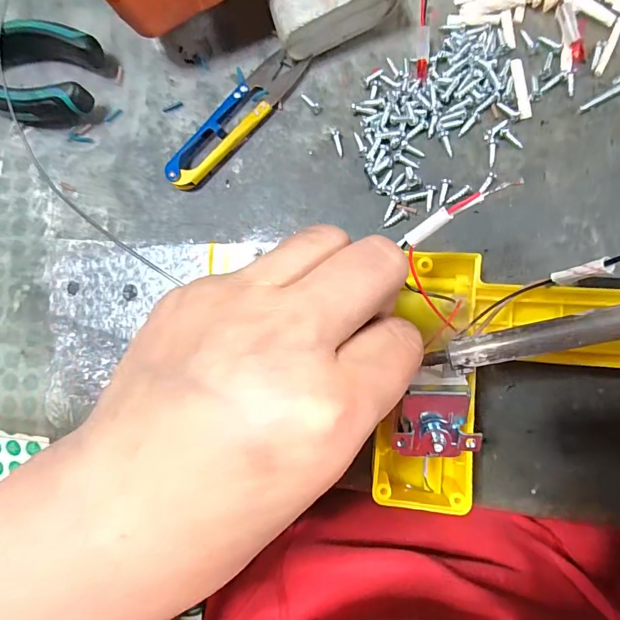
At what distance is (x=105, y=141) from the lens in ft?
0.798

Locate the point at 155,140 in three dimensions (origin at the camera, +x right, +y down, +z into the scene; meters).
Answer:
(-0.090, -0.099, 0.241)

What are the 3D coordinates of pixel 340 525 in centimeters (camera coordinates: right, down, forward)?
(2.4, 17.2, 32.9)

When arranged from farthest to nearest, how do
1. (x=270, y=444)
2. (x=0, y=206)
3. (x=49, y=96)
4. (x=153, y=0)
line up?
(x=0, y=206), (x=49, y=96), (x=153, y=0), (x=270, y=444)

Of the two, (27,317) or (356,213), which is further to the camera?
(27,317)

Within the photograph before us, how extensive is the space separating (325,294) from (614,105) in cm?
20.7

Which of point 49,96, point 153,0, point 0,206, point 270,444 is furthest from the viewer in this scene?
point 0,206

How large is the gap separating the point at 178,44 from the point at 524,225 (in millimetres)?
218

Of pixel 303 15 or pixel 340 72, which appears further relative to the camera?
pixel 340 72

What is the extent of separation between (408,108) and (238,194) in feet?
0.333

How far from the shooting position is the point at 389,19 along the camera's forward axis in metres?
0.227

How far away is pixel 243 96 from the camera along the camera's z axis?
230 millimetres

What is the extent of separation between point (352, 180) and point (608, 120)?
13.0cm

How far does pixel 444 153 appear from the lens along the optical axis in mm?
217

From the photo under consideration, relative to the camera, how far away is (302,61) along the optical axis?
23.0 centimetres

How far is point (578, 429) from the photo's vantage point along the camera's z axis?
202 mm

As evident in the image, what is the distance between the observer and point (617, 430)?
20.0cm

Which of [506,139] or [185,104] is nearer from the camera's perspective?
[506,139]

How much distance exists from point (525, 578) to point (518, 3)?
1.152 feet

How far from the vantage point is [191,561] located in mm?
98

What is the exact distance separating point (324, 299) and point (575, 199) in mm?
174

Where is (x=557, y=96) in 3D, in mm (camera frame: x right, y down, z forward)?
(127, -109, 211)

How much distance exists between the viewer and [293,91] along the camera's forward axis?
0.230 m
